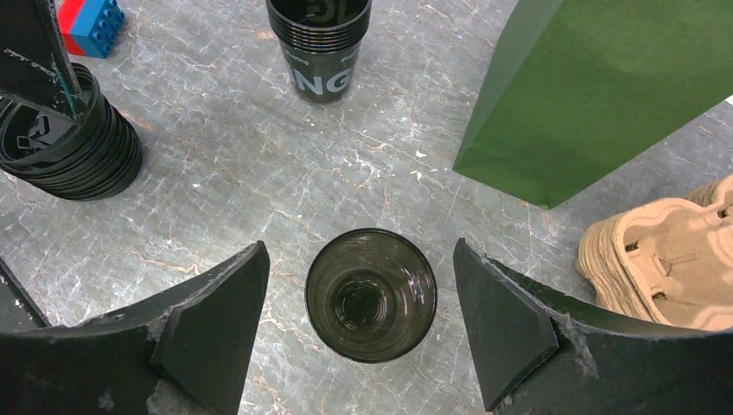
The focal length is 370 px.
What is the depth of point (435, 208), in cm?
37.6
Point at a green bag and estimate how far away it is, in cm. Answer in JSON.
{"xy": [612, 68], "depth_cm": 22.3}
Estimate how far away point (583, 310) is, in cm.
8.1
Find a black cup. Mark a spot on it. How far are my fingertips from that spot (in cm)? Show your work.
Where the fingertips would meet: pixel (360, 250), depth ≈ 15.0 cm
Black cup: pixel (370, 284), depth ≈ 33.8 cm
Ahead = object depth - fingertip depth = 33.8 - 15.0 = 18.8 cm
Right of the fingertips ≈ 0.7 cm
Down from the fingertips ≈ 5.2 cm
Total distance = √(ahead² + right² + down²) = √(18.8² + 0.7² + 5.2²) = 19.5 cm
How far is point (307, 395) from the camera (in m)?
0.306
